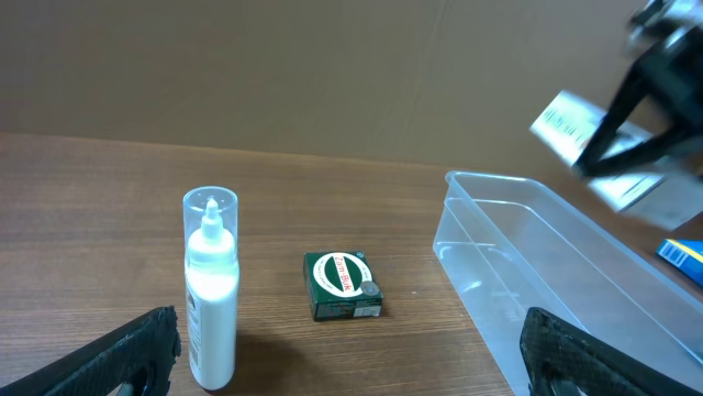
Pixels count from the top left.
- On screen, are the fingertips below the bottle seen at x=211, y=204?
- Yes.
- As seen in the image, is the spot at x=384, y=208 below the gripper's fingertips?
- No.
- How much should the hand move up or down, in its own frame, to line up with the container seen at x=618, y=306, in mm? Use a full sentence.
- The up/down offset of the container seen at x=618, y=306 from the tool axis, in the gripper's frame, is 163 millimeters down.
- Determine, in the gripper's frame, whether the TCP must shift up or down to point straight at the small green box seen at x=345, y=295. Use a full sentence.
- In the gripper frame, pointing straight at the small green box seen at x=345, y=295 requires the gripper to move down.
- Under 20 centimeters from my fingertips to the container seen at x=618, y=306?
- no
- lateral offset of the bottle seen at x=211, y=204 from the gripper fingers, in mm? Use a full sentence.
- The side-to-side move that centers the gripper on the bottle seen at x=211, y=204 is 81 millimeters to the left.
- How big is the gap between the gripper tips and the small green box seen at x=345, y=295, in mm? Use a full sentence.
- The distance separating the small green box seen at x=345, y=295 from the fingertips is 227 millimeters.
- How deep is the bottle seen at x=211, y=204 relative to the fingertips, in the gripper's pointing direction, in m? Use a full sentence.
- Along the tool axis, the bottle seen at x=211, y=204 sits beyond the tool tip by 0.110 meters.
